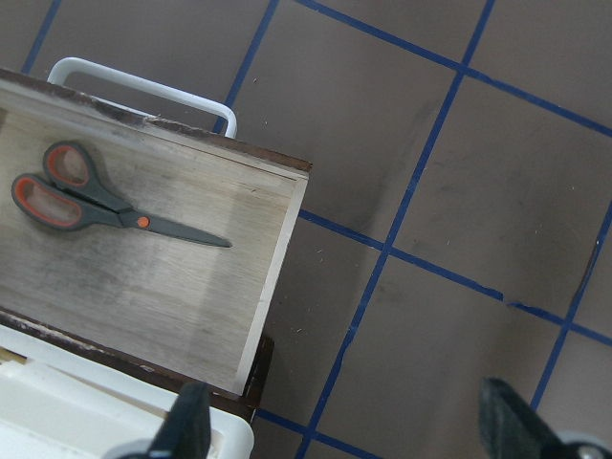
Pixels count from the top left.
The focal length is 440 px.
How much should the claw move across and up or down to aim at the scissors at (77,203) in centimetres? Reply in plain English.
Just 22.2 cm to the left and 5.7 cm up.
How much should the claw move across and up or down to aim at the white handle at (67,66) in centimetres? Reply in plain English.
Just 22.3 cm to the left and 17.6 cm up.
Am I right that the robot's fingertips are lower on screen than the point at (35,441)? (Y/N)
N.
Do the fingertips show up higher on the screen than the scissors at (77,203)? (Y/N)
N.
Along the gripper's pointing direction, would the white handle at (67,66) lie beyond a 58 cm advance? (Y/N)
N
